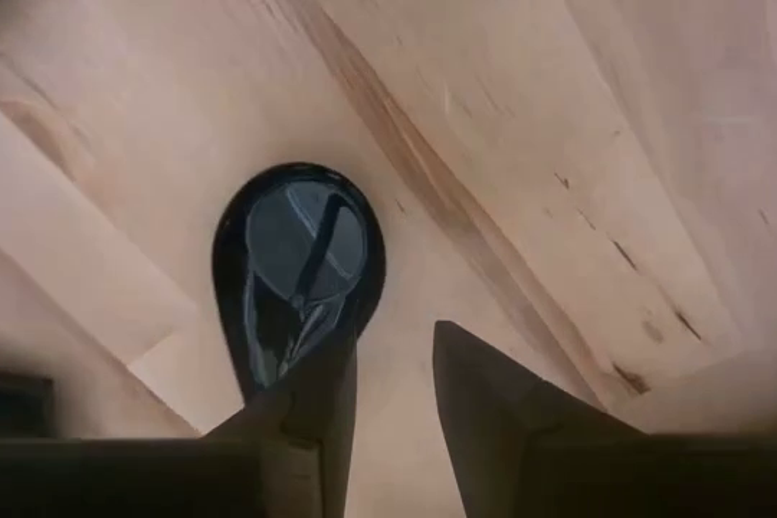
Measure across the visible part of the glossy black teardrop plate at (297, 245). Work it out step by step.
True span ≈ 5.3 cm
Edges: (217, 295), (383, 249)
Span in the image = √((383 - 217)² + (295 - 249)²) = 172 px
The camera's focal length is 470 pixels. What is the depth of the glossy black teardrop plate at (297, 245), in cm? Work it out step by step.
Depth = focal length × true span / span in the image = 470 × 5.3 / 172 = 14.5 cm
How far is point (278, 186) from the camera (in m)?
0.13
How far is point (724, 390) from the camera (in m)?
0.15
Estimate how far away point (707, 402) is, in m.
0.15
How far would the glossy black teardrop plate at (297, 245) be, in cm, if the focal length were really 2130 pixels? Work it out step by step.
Depth = focal length × true span / span in the image = 2130 × 5.3 / 172 = 65.6 cm
